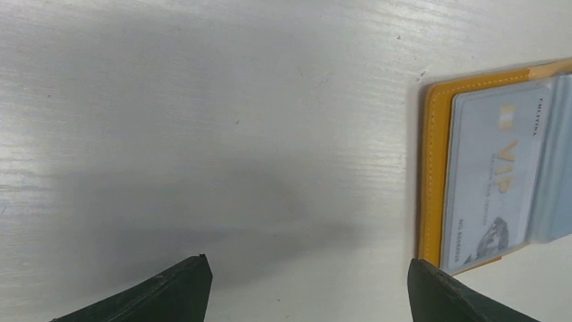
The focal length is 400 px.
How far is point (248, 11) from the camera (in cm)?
13.1
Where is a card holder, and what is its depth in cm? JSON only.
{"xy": [537, 132], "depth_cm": 19.6}
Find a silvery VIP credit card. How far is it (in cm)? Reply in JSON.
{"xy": [501, 114], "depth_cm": 18.2}
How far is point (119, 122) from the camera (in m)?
0.128
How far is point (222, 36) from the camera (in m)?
0.131
